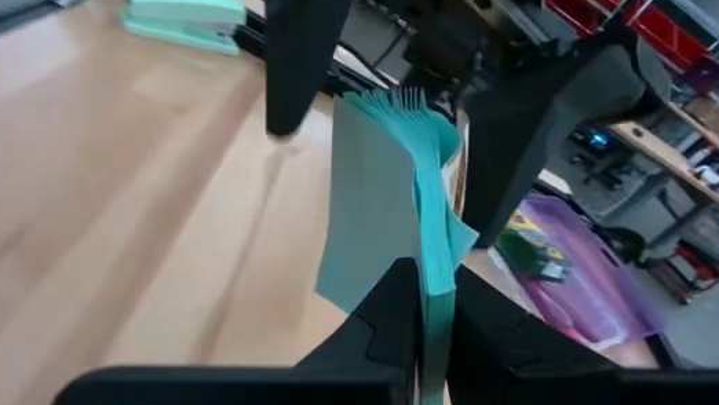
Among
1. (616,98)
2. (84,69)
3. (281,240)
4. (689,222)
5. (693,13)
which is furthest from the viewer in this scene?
(693,13)

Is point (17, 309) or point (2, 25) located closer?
point (17, 309)

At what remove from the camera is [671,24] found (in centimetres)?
394.0

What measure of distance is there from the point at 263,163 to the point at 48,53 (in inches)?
7.28

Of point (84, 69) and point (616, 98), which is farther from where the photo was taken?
point (84, 69)

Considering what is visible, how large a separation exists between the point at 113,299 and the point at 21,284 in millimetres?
42

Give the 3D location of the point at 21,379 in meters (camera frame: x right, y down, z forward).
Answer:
(-0.148, 0.078, 0.201)

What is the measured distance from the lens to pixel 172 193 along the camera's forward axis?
0.321 meters

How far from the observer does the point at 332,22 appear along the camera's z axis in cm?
10.6

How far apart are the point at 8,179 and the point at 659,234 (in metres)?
3.779

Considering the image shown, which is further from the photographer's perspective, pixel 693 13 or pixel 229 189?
pixel 693 13

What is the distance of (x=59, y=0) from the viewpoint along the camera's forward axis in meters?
0.412

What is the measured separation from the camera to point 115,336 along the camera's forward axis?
0.233m

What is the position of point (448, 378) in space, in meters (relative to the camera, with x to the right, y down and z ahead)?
(0.018, 0.035, 0.088)

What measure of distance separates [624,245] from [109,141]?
0.698 m

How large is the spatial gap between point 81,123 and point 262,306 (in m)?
0.186

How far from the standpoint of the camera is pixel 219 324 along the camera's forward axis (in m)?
0.267

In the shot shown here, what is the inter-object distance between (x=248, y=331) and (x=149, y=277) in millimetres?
66

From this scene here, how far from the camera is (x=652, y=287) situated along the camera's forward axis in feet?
9.911

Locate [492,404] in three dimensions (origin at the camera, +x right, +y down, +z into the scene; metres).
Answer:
(0.019, 0.029, 0.064)

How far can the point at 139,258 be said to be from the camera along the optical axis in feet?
0.890

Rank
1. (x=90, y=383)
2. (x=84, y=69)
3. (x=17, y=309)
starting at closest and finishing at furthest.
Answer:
1. (x=90, y=383)
2. (x=17, y=309)
3. (x=84, y=69)

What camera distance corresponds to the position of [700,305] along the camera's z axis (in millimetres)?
3249
